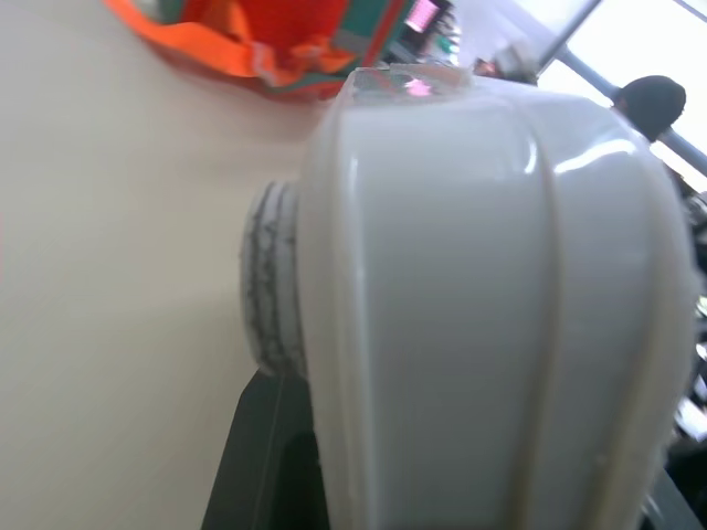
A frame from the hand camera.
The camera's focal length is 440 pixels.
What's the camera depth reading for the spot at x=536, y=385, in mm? about 48 mm
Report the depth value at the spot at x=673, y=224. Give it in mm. about 48 mm
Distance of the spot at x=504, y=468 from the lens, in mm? about 51 mm
